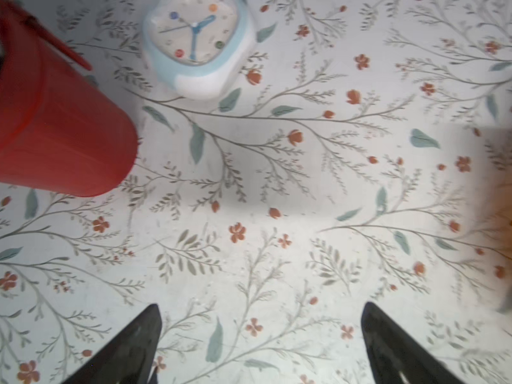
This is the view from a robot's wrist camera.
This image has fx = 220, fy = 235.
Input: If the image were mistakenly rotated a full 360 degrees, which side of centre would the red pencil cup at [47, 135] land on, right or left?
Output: left
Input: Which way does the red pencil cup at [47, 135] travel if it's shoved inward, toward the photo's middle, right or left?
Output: right
